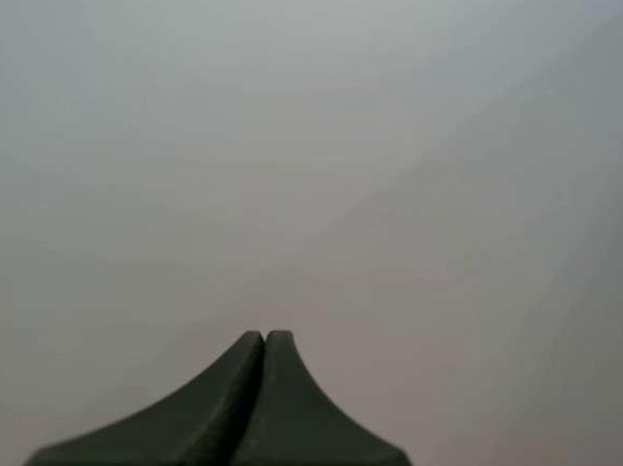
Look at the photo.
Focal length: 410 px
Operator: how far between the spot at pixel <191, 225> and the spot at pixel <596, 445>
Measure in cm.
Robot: 51.8
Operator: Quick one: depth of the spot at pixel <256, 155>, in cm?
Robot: 35.8
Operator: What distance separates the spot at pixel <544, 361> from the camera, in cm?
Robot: 43.5
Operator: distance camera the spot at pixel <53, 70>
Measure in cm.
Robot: 32.9
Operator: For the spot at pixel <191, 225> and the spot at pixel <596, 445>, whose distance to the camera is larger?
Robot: spot at pixel <596, 445>
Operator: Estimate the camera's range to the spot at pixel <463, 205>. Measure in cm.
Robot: 38.2
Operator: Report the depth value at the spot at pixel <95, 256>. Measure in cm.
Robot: 37.5
